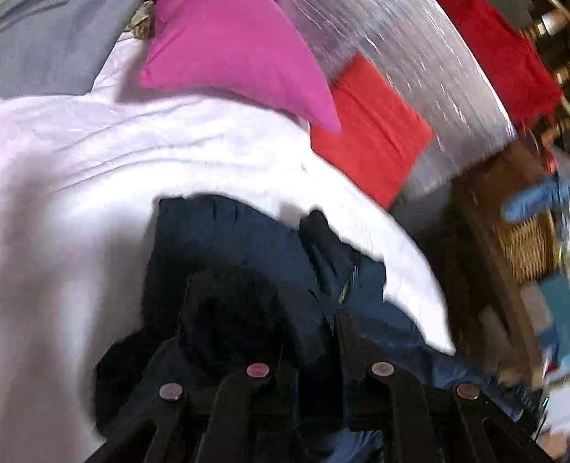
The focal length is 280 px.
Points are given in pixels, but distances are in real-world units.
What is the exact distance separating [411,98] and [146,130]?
0.868m

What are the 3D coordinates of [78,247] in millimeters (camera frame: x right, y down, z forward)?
(-194, 13, 209)

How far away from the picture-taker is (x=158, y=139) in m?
0.359

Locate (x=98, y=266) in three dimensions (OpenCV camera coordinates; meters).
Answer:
(-0.175, 0.030, 0.217)

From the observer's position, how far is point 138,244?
25.6 cm

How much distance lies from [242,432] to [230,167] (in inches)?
16.18

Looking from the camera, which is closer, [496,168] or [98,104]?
[98,104]

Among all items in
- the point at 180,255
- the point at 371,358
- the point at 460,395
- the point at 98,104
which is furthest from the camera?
the point at 98,104

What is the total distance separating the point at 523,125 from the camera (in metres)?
0.721

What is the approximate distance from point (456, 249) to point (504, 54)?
89.1 cm

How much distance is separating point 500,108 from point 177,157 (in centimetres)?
107.9

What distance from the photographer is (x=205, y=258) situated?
0.251 meters

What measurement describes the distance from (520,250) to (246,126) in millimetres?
870

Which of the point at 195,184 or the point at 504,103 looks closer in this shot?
the point at 195,184

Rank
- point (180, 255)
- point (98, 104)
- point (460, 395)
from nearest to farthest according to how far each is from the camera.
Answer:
point (460, 395) → point (180, 255) → point (98, 104)

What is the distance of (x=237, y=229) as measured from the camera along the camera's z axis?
0.298 metres

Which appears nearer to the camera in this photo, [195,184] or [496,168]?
[195,184]

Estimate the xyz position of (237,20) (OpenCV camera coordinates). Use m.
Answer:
(-0.085, -0.328, 0.341)

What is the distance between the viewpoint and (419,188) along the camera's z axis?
3.544ft

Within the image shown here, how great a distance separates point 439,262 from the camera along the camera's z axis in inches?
45.21

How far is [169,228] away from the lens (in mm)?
252

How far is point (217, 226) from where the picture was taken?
11.15 inches

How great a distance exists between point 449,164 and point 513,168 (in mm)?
306
